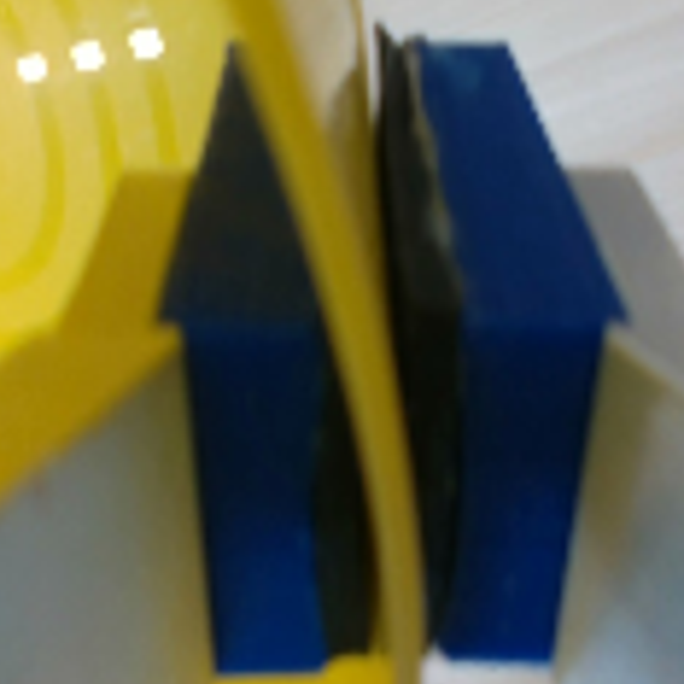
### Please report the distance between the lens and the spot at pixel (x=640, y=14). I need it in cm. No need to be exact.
26 cm

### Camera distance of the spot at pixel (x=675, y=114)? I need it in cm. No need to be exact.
27 cm

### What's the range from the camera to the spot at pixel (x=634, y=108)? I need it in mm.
269 mm

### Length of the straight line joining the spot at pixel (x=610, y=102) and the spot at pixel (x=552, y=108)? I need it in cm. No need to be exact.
2 cm

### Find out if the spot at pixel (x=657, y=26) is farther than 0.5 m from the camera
no

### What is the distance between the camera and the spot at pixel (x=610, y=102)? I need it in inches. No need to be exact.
11 in

